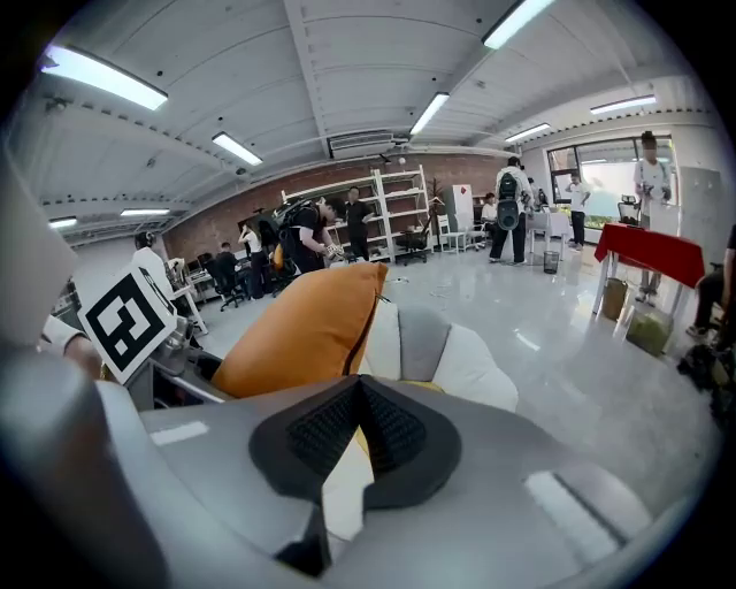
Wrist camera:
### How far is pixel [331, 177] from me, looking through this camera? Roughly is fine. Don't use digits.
three hundred fifty-seven centimetres

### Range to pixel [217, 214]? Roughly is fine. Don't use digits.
three hundred fifty-three centimetres

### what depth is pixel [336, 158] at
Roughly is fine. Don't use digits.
three hundred twenty-seven centimetres

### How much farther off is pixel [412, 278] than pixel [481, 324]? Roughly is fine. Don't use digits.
one hundred twenty-six centimetres

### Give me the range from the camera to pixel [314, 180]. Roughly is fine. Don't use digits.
three hundred fifty-five centimetres

